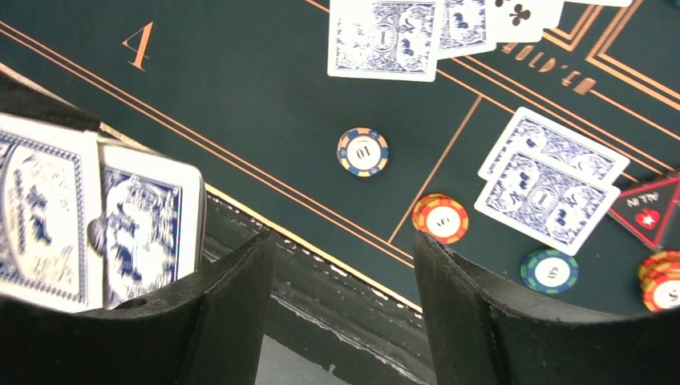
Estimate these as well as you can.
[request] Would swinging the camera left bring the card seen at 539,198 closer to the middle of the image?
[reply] no
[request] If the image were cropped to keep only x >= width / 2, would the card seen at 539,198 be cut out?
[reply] no
